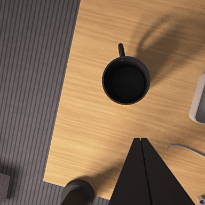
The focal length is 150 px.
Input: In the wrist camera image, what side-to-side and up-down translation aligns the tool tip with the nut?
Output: Right 0.186 m, down 0.311 m
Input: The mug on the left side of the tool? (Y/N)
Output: Y
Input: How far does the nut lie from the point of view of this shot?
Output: 0.382 m
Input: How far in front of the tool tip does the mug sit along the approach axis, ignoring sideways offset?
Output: 0.275 m
